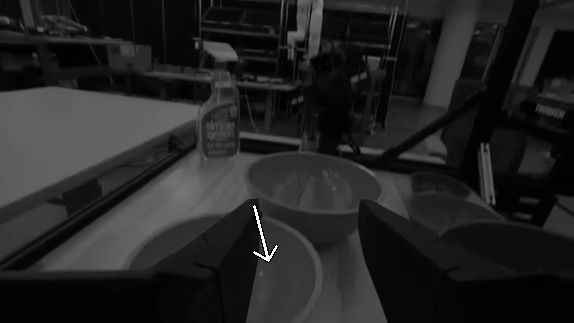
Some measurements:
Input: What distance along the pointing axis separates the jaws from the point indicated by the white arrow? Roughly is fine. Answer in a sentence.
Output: The remaining forward travel before the fingers are even with the point indicated by the white arrow is 192 mm.
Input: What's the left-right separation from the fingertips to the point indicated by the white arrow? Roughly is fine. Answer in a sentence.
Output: The left/right gap between the gripper fingers and the point indicated by the white arrow measures 35 mm to the left.
